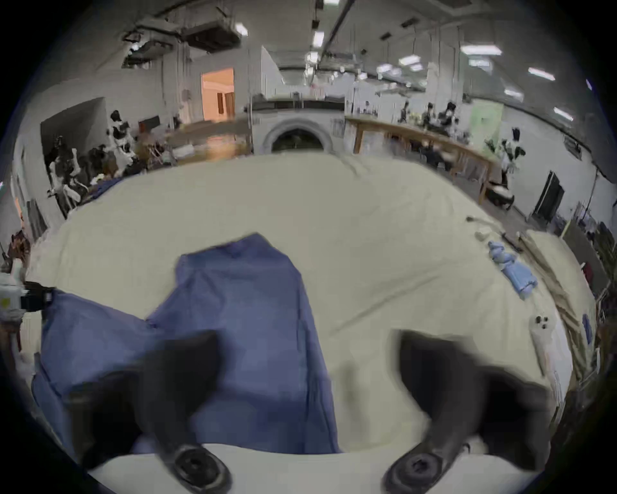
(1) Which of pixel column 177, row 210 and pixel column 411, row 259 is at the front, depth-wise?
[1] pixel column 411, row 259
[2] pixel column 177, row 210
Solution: 1
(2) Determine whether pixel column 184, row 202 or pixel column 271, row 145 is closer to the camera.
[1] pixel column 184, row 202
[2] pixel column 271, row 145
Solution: 1
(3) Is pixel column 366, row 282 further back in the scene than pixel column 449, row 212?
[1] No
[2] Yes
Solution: 1
